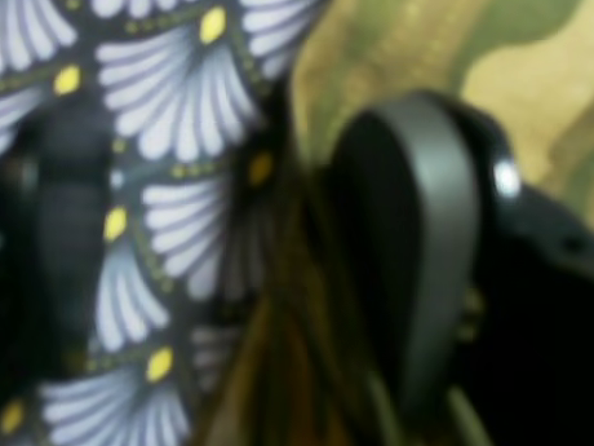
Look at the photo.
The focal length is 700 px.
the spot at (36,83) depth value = 119 millimetres
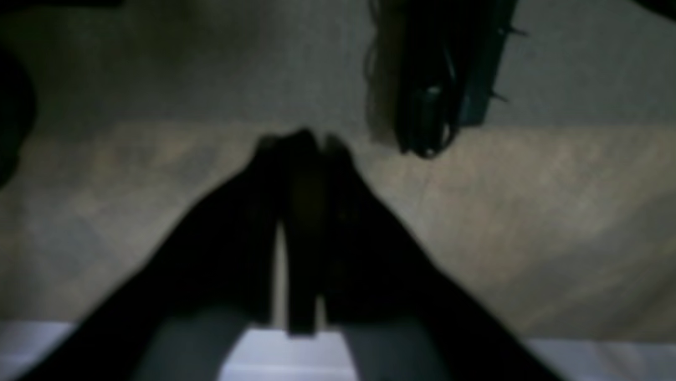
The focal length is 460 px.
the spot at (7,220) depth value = 687 millimetres
